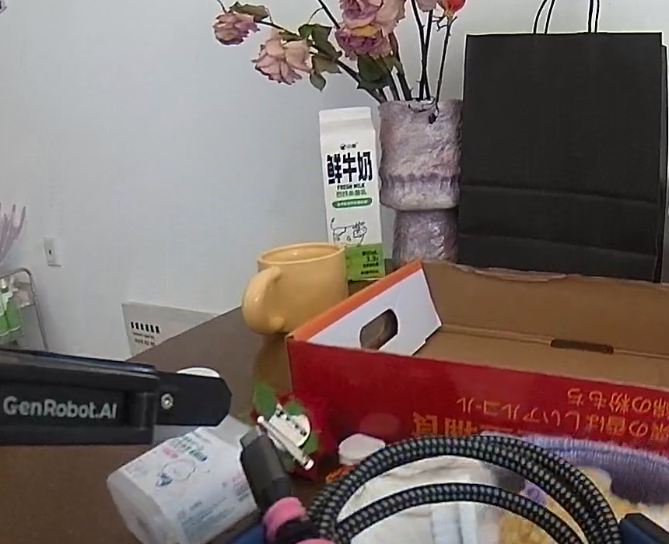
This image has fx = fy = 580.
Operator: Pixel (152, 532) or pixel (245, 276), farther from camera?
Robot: pixel (245, 276)
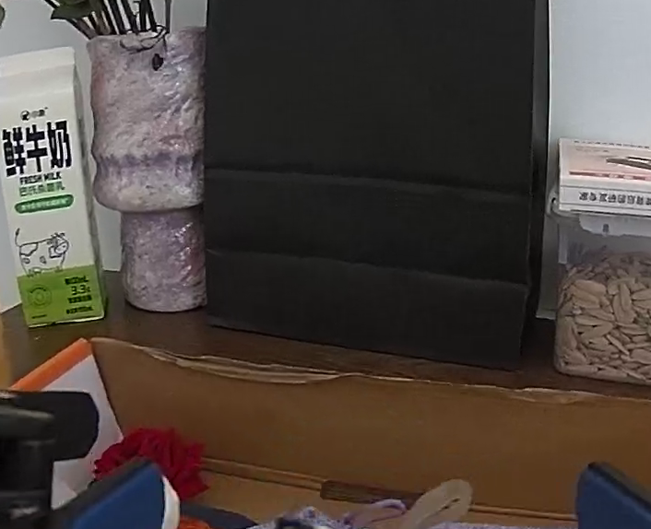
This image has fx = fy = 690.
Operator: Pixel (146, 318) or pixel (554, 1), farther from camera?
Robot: pixel (146, 318)
